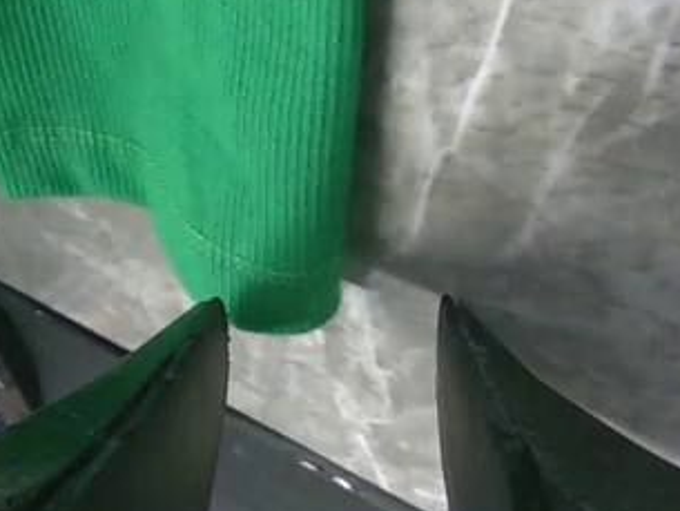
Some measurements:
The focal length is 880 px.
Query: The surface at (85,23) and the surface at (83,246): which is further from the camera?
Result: The surface at (83,246)
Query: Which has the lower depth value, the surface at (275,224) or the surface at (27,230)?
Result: The surface at (275,224)
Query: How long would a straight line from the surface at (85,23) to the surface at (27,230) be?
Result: 125 millimetres
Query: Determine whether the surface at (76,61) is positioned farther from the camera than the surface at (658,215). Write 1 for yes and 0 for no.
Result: 1
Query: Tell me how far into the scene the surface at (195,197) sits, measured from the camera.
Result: 152 millimetres
